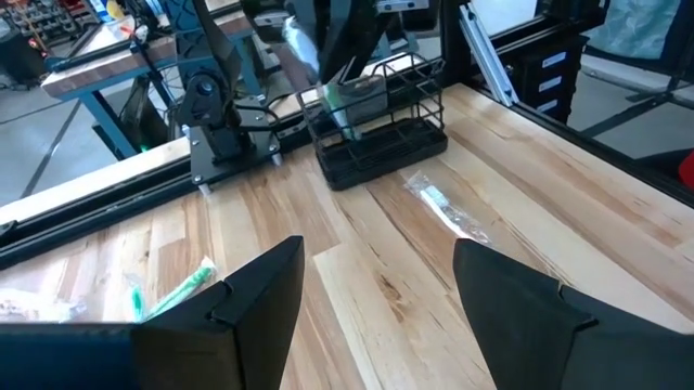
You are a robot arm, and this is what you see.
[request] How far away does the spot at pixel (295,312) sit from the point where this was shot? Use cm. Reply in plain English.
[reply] The depth is 9.9 centimetres.
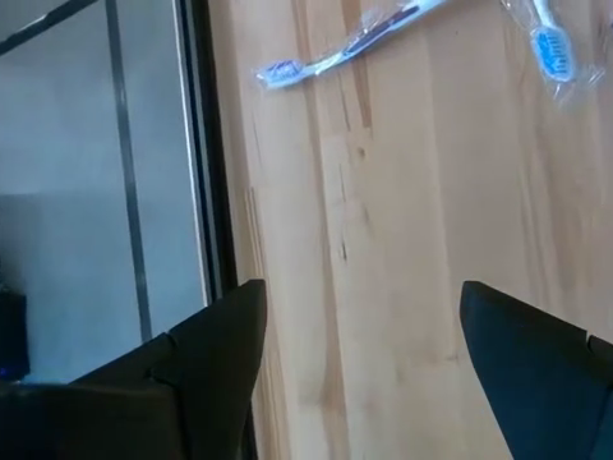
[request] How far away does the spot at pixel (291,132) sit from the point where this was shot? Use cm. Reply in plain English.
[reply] The depth is 32.3 centimetres.
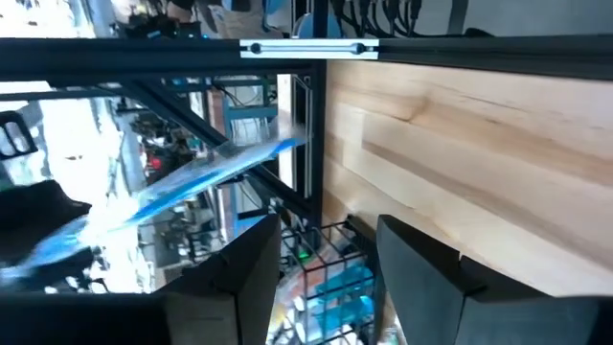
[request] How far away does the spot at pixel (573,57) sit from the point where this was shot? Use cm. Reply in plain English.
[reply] The depth is 16.2 centimetres.
